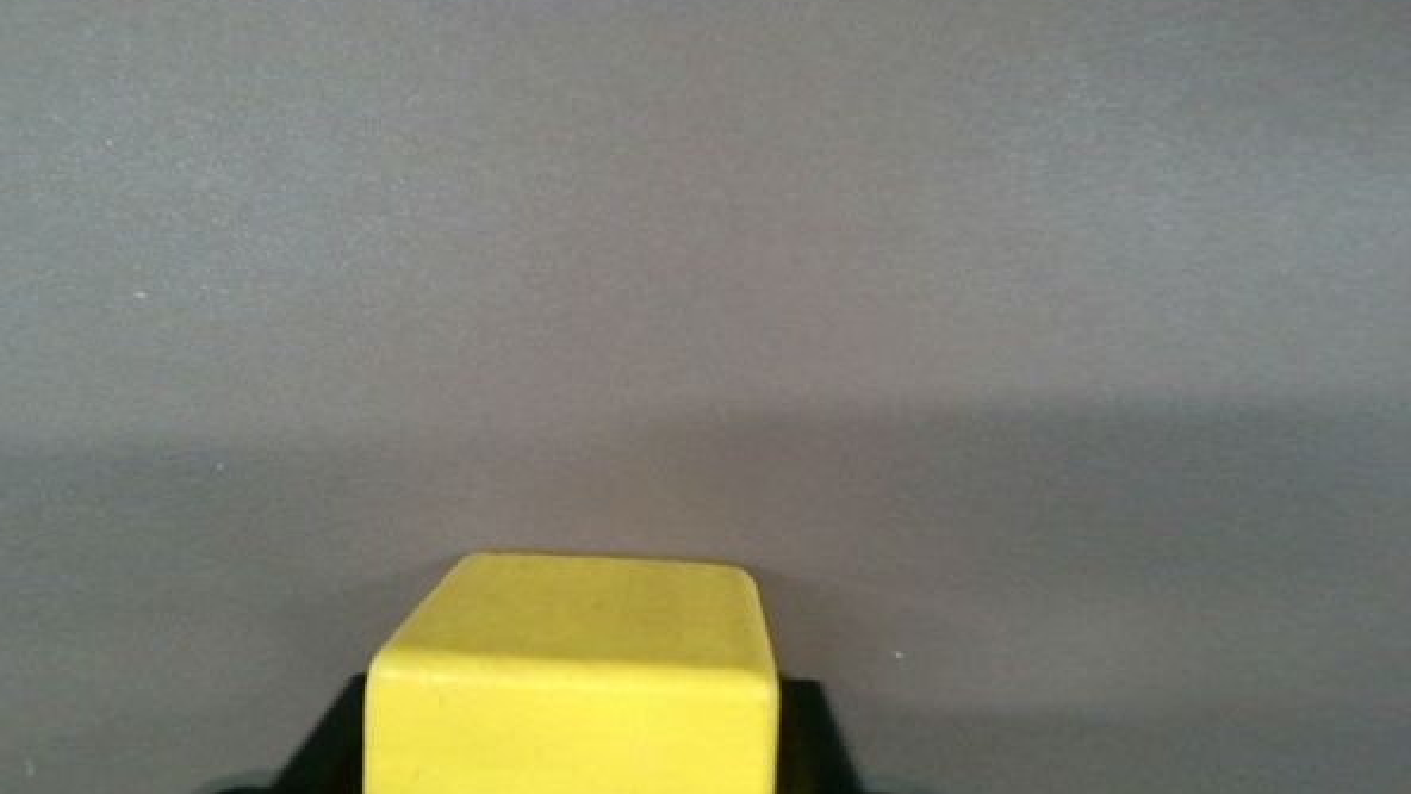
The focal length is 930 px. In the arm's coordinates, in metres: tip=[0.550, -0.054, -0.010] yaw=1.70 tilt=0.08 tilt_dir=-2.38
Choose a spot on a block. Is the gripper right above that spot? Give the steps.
Block: at (570, 764)
Spot straight below the gripper: (593, 723)
Gap right in the picture ~ 0.003 m
Gap up in the picture ~ 0.017 m (as if seen from straight overhead; perspective puts the point's pixel below the landing spot)
Picture right, in the arm's axes = (cos(yaw), sin(yaw)) = (cos(1.70), sin(1.70)) = (-0.129, 0.992)
Picture up, in the arm's axes = (-sin(yaw), cos(yaw)) = (-0.992, -0.129)
Move = gap right * picture right + gap up * picture up = 0.003 * (-0.129, 0.992) + 0.017 * (-0.992, -0.129) = (-0.017, 0.001) m
Target = tip + move = (0.550, -0.054) + (-0.017, 0.001) = (0.533, -0.053) m
Distance to move = sqrt((-0.017)**2 + 0.001**2) = 0.017 m
Lined up (within 0.02 m)? 0.017 < 0.02, so yes
